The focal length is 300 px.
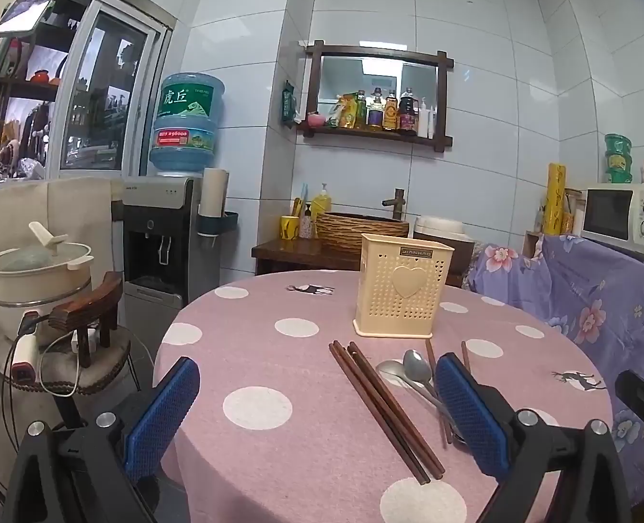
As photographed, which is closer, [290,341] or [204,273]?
[290,341]

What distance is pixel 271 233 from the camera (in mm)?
1294

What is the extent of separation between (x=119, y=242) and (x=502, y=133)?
1.854 metres

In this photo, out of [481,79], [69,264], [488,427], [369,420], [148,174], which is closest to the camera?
[488,427]

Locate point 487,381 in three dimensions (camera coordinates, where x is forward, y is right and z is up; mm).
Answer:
(329, 226, -161)

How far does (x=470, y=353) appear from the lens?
1.353ft

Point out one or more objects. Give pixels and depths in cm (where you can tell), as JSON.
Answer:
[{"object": "cream perforated utensil holder", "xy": [403, 287], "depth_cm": 43.5}, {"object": "wooden chair", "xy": [81, 328], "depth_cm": 37.3}, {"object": "pink polka-dot round table", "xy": [269, 349], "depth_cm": 38.5}, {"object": "pot", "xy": [39, 268]}, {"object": "water dispenser", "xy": [158, 240]}]

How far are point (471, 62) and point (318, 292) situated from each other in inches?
59.33

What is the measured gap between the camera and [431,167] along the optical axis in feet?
4.411

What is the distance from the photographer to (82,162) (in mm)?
771

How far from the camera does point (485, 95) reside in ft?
3.928

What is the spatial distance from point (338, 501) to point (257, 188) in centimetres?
108.9

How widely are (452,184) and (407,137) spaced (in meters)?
0.328

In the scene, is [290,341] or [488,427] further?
[290,341]

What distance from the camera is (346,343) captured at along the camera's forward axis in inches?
16.70

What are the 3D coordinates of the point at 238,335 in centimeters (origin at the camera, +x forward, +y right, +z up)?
(41.2, -12.3, -10.8)

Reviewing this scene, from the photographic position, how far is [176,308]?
94.4 cm

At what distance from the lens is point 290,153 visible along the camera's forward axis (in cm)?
138.5
